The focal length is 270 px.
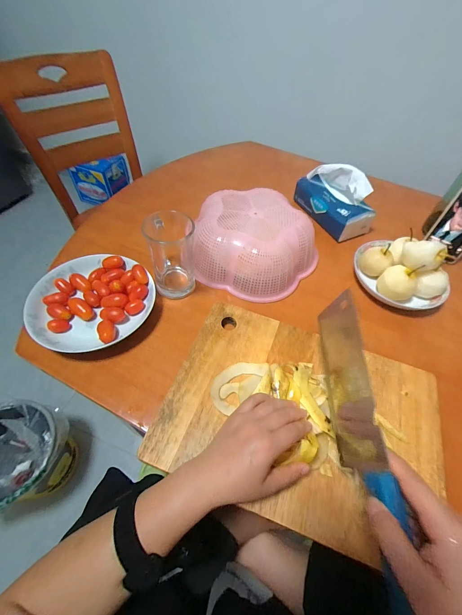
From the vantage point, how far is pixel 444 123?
1.12 metres

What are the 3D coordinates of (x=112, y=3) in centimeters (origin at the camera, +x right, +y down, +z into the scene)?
(-47.4, -121.2, 107.6)

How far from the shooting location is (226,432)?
290mm

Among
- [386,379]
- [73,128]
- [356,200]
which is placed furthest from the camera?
[73,128]

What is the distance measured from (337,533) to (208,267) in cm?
40.3

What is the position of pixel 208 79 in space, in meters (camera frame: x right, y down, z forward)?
(-0.101, -1.040, 1.228)

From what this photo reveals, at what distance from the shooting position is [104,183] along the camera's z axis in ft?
5.08

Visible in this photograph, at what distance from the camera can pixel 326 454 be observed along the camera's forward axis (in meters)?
0.33

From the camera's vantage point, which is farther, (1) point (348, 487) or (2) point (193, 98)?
(2) point (193, 98)

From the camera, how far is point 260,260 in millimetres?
447

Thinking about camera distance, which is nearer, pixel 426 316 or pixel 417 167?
pixel 426 316

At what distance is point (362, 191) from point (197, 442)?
55.1 centimetres

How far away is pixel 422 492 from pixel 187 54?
1.73 meters

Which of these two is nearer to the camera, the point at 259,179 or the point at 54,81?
the point at 259,179

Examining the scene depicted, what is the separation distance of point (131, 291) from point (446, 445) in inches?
19.94

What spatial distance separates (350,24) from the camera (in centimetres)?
106.4

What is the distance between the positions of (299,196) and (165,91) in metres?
1.05

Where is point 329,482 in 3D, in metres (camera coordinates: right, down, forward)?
(0.114, 0.204, 0.314)

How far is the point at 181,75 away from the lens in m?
1.25

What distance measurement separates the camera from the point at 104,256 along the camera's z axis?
0.47 meters

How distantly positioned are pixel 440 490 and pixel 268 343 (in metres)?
0.27

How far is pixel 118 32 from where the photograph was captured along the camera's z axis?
3.649 ft

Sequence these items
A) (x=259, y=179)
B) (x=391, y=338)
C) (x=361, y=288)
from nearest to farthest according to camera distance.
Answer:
(x=391, y=338)
(x=361, y=288)
(x=259, y=179)
